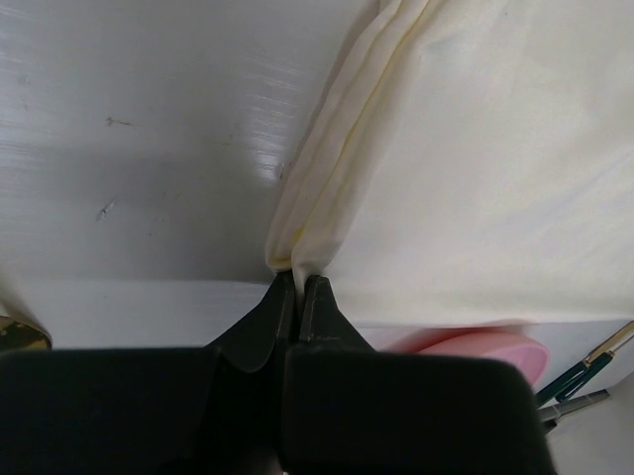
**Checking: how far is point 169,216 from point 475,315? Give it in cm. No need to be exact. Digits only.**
19

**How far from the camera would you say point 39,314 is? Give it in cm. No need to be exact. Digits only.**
12

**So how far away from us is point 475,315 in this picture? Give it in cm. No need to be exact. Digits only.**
23

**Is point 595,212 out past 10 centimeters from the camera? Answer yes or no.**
Yes

